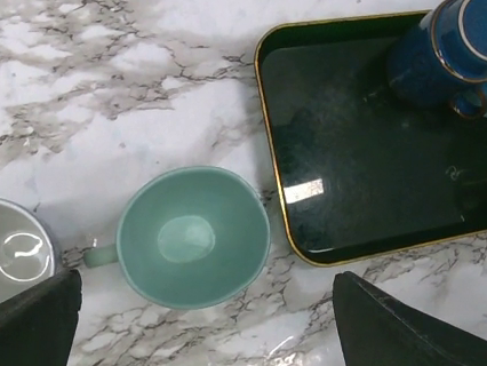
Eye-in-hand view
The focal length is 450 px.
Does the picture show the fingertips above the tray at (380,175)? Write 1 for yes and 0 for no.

0.

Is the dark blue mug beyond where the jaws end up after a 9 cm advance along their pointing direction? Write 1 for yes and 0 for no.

1

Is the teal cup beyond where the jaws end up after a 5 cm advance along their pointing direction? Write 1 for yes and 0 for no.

1

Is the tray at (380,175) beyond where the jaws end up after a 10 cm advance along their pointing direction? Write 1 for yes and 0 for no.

1

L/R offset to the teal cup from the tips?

Approximately 1.7 cm to the left.

